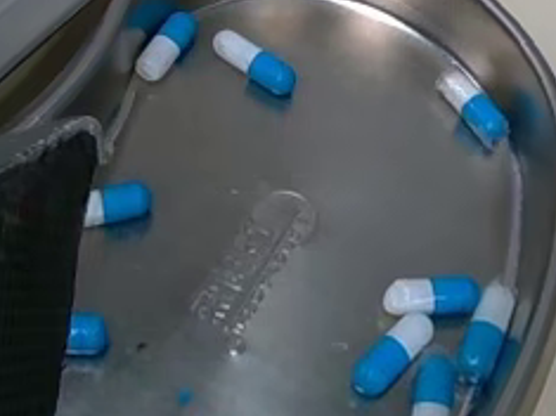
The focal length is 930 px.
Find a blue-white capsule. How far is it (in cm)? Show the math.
Position in the image: (391, 353)
Opposite edges: (356, 391), (430, 318)
Apparent size = √((430 − 356)² + (391 − 318)²) = 104 px
True size ≈ 2.1 cm
Distance = focal length × true size / apparent size = 930 × 2.1 / 104 = 18.8 cm
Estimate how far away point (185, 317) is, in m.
0.181
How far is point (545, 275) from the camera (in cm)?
18.4
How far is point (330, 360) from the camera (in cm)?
18.0
